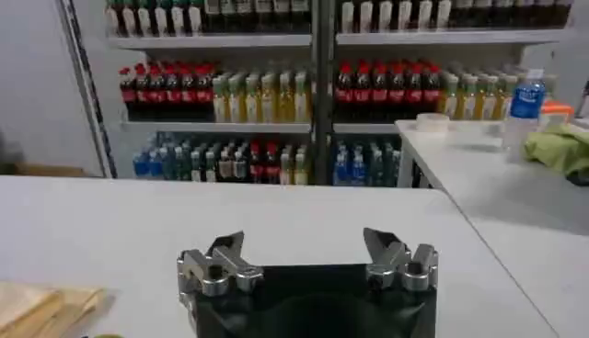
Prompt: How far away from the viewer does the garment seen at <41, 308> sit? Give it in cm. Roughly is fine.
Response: 34

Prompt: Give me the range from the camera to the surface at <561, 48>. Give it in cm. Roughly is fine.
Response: 120

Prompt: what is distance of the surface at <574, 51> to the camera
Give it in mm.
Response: 1137

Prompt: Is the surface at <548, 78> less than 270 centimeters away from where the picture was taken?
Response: yes

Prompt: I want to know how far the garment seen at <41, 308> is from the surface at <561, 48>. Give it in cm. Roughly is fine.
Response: 171

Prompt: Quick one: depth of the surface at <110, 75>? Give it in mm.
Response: 1764

